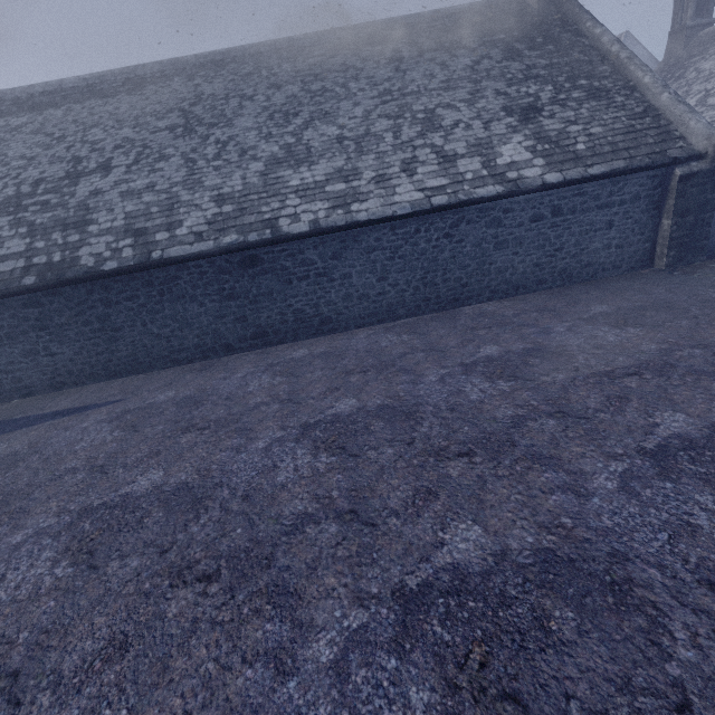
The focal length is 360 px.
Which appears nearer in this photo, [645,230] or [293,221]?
[293,221]

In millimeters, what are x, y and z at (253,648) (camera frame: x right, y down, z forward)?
(-889, 2477, 3043)

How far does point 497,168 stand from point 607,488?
874 cm

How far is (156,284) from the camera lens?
932 cm

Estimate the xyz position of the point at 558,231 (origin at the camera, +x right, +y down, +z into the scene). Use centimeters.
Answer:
(557, -349, 994)

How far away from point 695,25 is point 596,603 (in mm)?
35129

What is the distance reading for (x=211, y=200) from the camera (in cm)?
970

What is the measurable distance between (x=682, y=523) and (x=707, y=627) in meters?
0.98

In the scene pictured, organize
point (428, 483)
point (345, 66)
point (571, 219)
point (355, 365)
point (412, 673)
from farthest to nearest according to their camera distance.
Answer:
1. point (345, 66)
2. point (571, 219)
3. point (355, 365)
4. point (428, 483)
5. point (412, 673)

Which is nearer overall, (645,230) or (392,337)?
(392,337)

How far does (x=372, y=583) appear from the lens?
133 inches

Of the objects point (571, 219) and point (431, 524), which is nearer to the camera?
point (431, 524)

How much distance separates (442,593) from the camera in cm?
317

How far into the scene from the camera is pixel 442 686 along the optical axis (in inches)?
102

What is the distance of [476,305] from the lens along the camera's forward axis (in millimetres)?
10367

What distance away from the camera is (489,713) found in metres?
2.41

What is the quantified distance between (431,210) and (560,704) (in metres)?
9.18

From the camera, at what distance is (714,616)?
8.77 feet

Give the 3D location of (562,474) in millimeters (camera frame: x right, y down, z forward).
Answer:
(2383, 1357, 4156)

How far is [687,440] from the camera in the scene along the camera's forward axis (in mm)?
4281

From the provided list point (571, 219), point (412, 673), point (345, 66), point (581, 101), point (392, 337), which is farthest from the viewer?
point (345, 66)

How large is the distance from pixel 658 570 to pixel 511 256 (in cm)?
861

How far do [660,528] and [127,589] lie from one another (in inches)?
211
